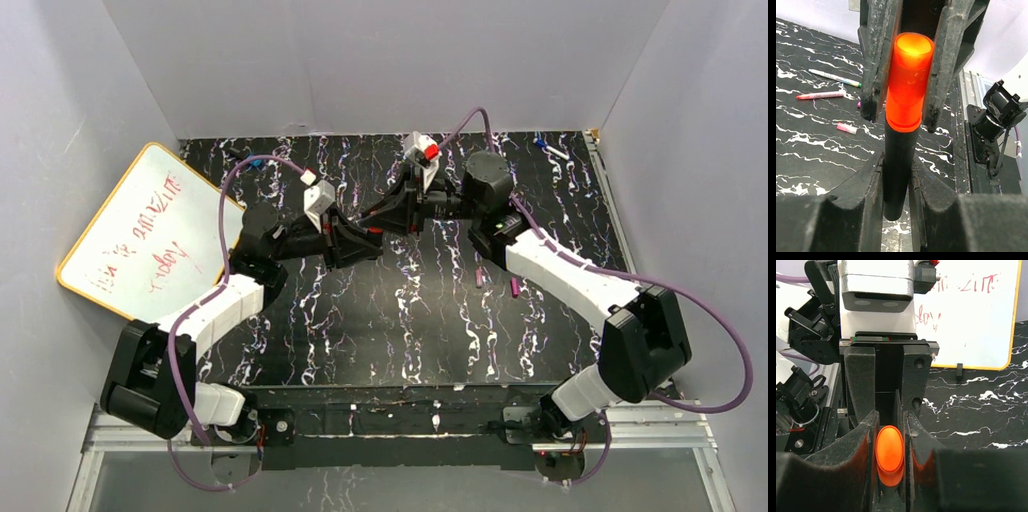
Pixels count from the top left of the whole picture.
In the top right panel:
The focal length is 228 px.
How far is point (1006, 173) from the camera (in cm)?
50.9
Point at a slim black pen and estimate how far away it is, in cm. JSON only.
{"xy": [897, 173], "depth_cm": 12.1}
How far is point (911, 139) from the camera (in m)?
0.11
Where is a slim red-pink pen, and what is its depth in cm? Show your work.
Location: (820, 95)
Endpoints: (795, 97), (846, 93)
Size in pixels = √((846 − 795)² + (97 − 93)²) = 51 px
Physical size ≈ 10.6 cm
Depth = focal length × physical size / size in pixels = 228 × 10.6 / 51 = 47.4 cm
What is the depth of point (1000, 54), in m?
0.72
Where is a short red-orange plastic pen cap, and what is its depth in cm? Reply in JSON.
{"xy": [908, 79], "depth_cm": 8.2}
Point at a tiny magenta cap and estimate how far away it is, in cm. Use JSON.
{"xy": [847, 128], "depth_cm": 45.7}
